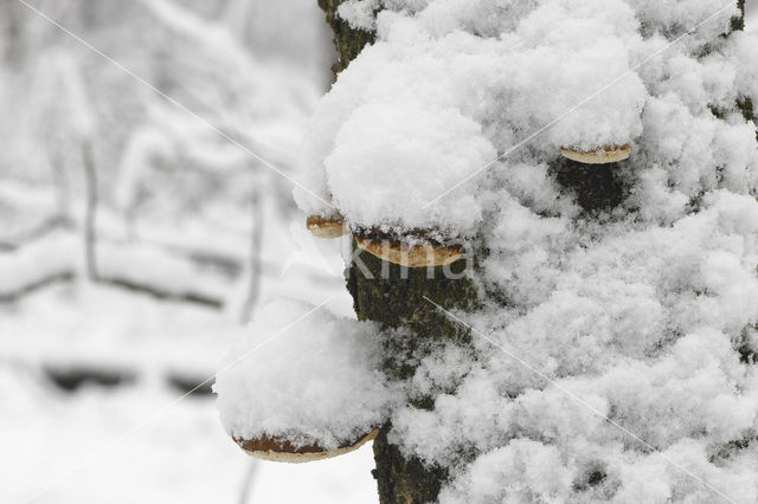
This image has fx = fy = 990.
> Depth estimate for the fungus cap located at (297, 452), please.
88.3 cm.
